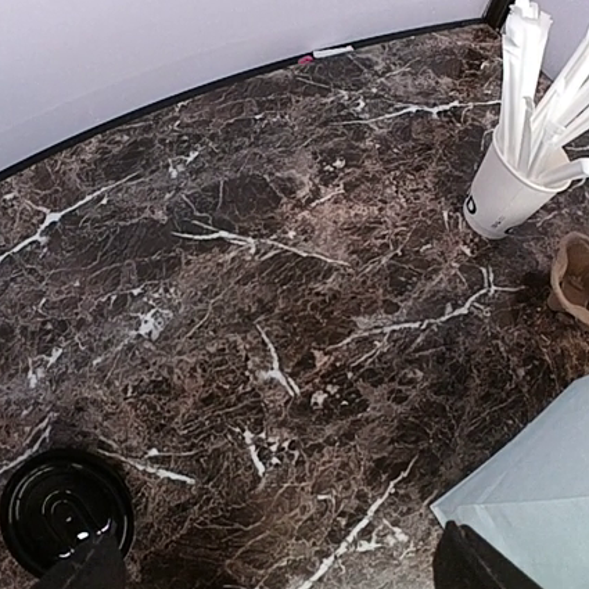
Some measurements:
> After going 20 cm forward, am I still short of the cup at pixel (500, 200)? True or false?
true
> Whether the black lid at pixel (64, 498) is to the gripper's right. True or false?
false
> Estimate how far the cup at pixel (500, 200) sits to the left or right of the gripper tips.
Should be 21.7 cm right.
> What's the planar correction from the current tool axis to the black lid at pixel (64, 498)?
You'd move 13.7 cm left and 13.8 cm down.
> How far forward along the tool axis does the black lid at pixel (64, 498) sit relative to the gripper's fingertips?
About 13.6 cm.
